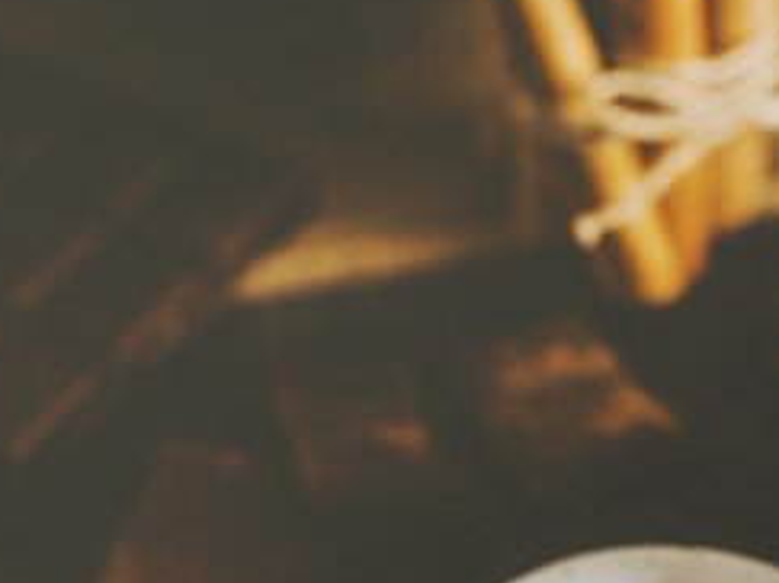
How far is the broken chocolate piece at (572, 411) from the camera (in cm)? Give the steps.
Edges: (492, 463), (664, 400)
Physical span ~ 3.0 cm
Apparent span = sqrt((664 - 492)**2 + (463 - 400)**2) = 183 px
Focal length ~ 3750 px
Depth = focal length * physical span / apparent span = 3750 * 3.0 / 183 = 61.5 cm
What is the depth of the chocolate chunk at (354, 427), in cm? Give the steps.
Edges: (284, 443), (448, 444)
Physical span ~ 2.7 cm
Apparent span = sqrt((448 - 284)**2 + (444 - 443)**2) = 164 px
Depth = focal length * physical span / apparent span = 3750 * 2.7 / 164 = 61.7 cm
